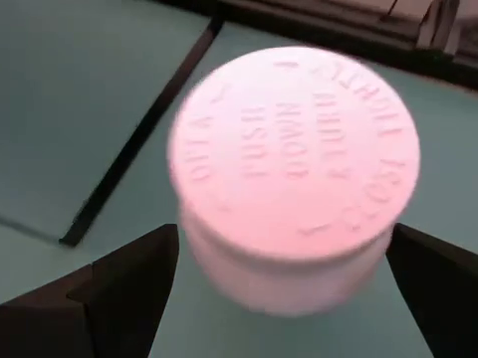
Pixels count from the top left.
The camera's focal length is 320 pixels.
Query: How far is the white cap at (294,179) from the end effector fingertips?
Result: 4.5 centimeters
